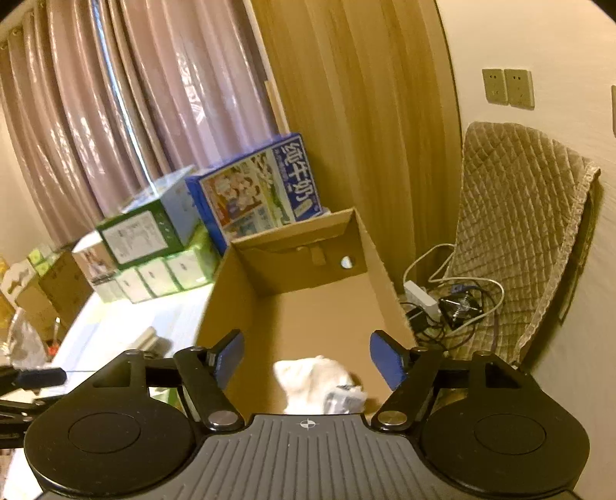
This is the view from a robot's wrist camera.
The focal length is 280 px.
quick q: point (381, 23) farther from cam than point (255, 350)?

Yes.

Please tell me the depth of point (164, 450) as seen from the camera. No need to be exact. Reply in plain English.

About 4 centimetres.

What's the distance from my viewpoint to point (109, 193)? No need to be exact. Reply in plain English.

Roughly 142 centimetres.

